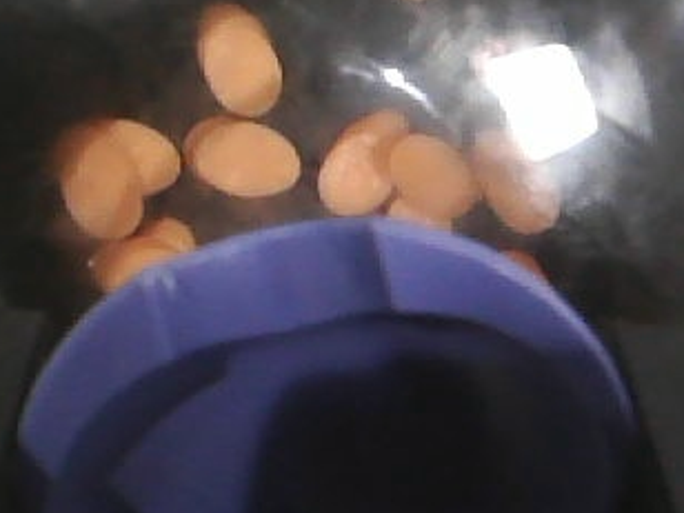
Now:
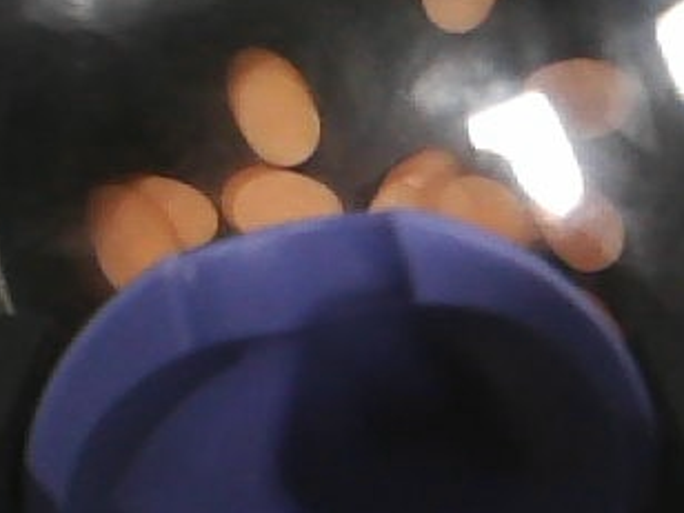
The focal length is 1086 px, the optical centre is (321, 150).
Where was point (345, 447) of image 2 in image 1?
moved
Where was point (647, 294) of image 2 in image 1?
[616, 247]
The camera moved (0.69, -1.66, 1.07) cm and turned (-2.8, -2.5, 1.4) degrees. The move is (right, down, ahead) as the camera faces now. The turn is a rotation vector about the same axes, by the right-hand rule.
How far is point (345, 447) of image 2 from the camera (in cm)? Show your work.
In image 1: it moved, so can't triangulate
Depth ~ 8.8 cm
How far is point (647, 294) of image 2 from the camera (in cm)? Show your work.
In image 1: (616, 247)
Lens distortion: small
With the camera's turn undone = (616, 247) rotated by (2.8, 2.5, -1.4) degrees = (668, 187)
Shift in y = 187 - 294 = -107 px
Pixels from centre = 187 - 150 = 37 px
Depth = (focal length * move down - pixels from centre * move ahead) / shift = (1086 * (-1.66) - 37 * 1.07) / (-107) = (-1802.76 - 39.59) / (-107) = -1842.35 / (-107) = 17.2 cm
